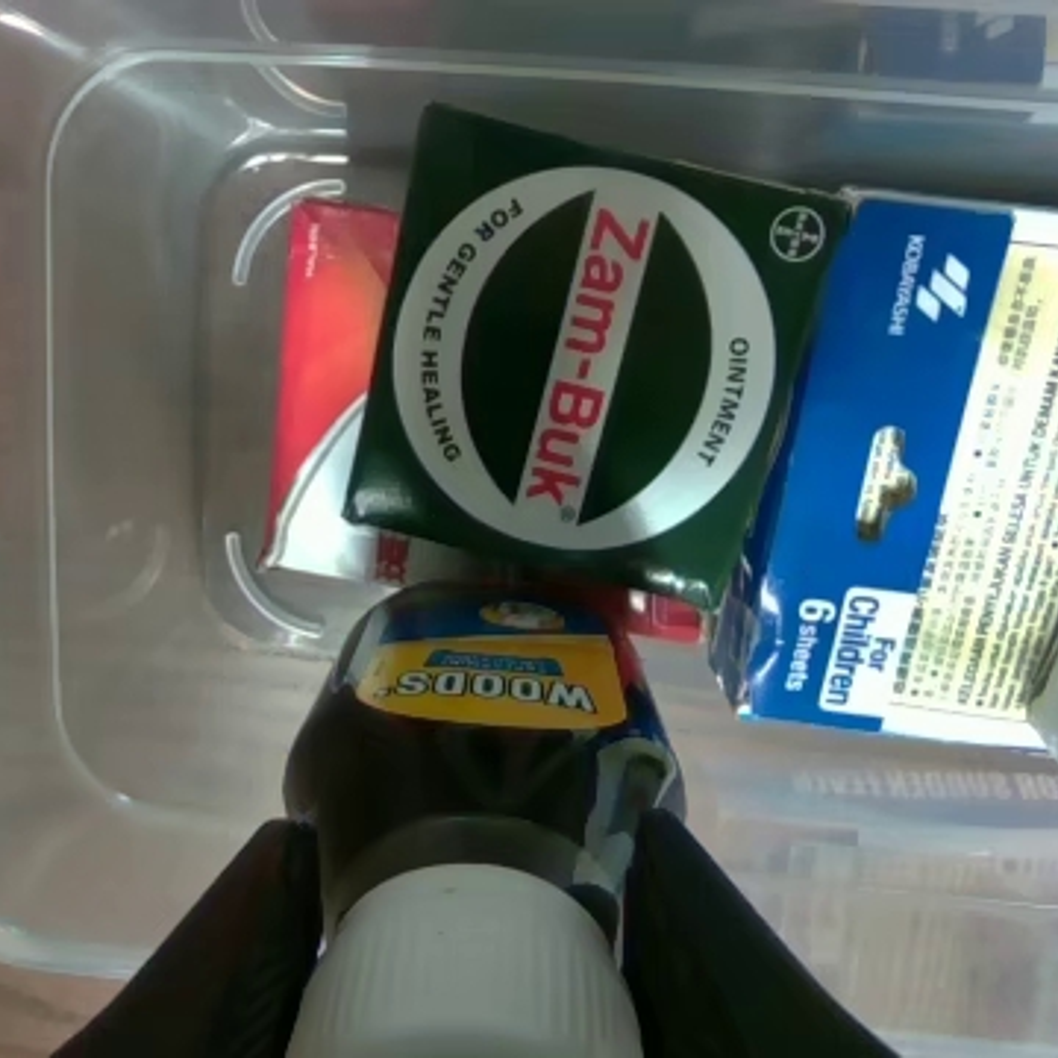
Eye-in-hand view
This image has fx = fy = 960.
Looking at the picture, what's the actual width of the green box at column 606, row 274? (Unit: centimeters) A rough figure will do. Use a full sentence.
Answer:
The green box at column 606, row 274 has a width of 6 centimeters.
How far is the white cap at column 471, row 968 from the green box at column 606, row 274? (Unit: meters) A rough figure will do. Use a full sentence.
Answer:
The direct distance between the white cap at column 471, row 968 and the green box at column 606, row 274 works out to 0.10 meters.
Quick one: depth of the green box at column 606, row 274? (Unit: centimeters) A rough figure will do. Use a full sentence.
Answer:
The camera is separated from the green box at column 606, row 274 by 14 centimeters.
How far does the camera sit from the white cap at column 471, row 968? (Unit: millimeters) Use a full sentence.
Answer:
In this image, the depth of the white cap at column 471, row 968 is roughly 75 millimeters.
